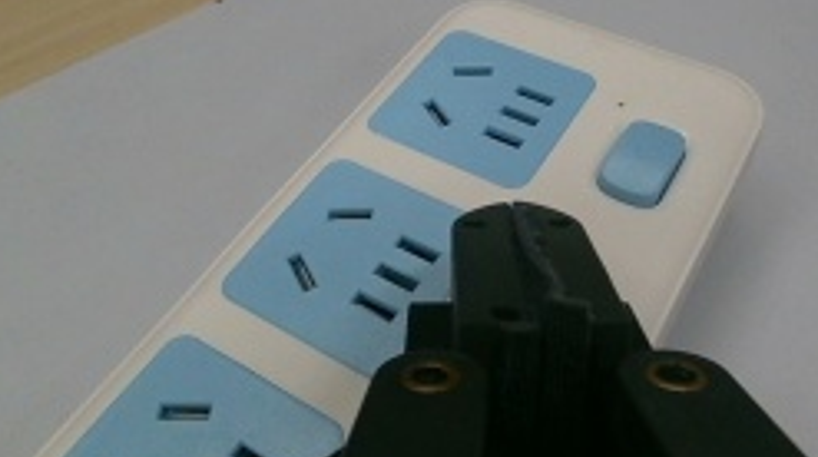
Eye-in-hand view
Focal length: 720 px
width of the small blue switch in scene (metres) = 0.011
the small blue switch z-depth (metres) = 0.129
